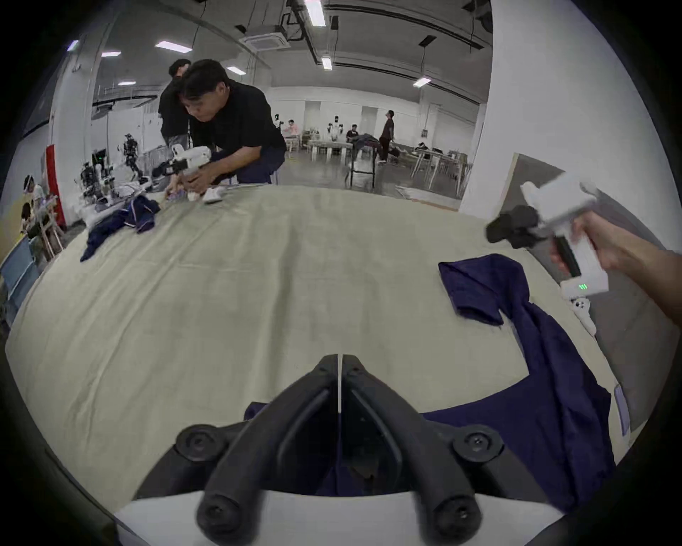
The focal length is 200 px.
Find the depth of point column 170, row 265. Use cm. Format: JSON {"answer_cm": 28.7}
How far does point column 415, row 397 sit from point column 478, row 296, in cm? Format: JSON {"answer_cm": 21.6}
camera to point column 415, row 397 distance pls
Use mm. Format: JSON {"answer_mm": 181}
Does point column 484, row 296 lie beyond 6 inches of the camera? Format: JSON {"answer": true}
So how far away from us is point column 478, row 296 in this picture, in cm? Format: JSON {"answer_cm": 29.6}
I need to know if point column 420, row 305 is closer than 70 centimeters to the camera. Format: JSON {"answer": true}
